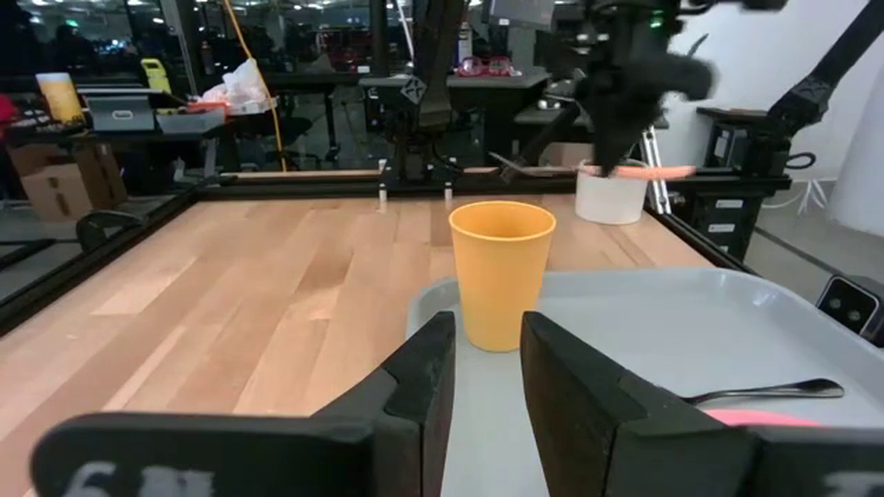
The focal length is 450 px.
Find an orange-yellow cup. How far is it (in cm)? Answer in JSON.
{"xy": [495, 287], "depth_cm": 35.0}
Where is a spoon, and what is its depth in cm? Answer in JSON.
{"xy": [815, 388], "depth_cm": 33.9}
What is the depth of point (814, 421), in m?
0.32
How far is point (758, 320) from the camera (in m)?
0.42
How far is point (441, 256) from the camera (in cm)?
57.0
